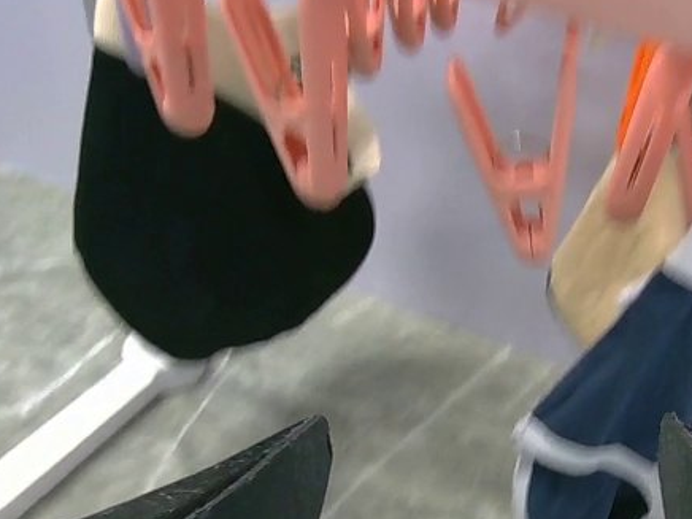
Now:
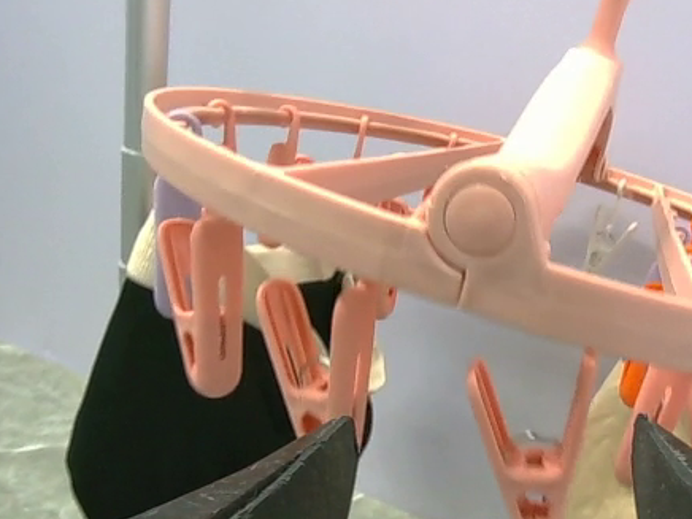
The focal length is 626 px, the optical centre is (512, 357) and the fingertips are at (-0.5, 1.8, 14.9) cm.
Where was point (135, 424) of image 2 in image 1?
[134, 207]
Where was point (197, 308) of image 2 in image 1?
[157, 26]
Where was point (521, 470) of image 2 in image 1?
[512, 182]
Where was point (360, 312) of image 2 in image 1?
[328, 3]
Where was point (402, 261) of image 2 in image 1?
out of view
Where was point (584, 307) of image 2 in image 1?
out of view
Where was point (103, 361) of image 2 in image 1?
[88, 139]
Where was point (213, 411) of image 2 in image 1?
[209, 194]
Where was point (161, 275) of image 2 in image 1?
[119, 8]
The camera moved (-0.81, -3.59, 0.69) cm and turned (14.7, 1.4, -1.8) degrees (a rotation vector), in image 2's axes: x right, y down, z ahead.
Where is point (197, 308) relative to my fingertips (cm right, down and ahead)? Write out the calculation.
In image 1: (157, 26)
Lens distortion: small
Without the rotation = (157, 26) rotated by (-14.7, -1.4, 1.8) degrees = (179, 198)
Shift in y = 198 - 308 = -110 px
Pixels from centre = 198 - 357 = -159 px
Depth = (focal length * move down - pixels from centre * move ahead) / shift = (626 * (-3.59) - (-159) * 0.69) / (-110) = (-2247.34 - (-109.71)) / (-110) = -2137.63 / (-110) = 19.4 cm
Right of the camera = (x - centre x) * depth / focal length = (197 - 512) * 19.4 / 626 = -9.8 cm
Down from the camera = (y - centre y) * depth / focal length = (308 - 357) * 19.4 / 626 = -1.5 cm
From the fingertips = (right, down, depth) - fingertips = (-9.8, -1.5, 19.4) - (-0.5, 1.8, 14.9) = (-9.3, -3.3, 4.5) cm
Between the fingers? no
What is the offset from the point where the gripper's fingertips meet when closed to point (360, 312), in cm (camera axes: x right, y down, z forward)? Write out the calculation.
In image 1: (328, 3)
Lens distortion: small
Without the rotation = (328, 3) rotated by (-14.7, -1.4, 1.8) degrees = (339, 185)
Shift in y = 185 - 312 = -127 px
Pixels from centre = 185 - 357 = -172 px
Depth = (focal length * move down - pixels from centre * move ahead) / shift = (626 * (-3.59) - (-172) * 0.69) / (-127) = (-2247.34 - (-118.68)) / (-127) = -2128.66 / (-127) = 16.8 cm
Right of the camera = (x - centre x) * depth / focal length = (360 - 512) * 16.8 / 626 = -4.1 cm
Down from the camera = (y - centre y) * depth / focal length = (312 - 357) * 16.8 / 626 = -1.2 cm
From the fingertips = (right, down, depth) - fingertips = (-4.1, -1.2, 16.8) - (-0.5, 1.8, 14.9) = (-3.6, -3.0, 1.9) cm
Between the fingers? no
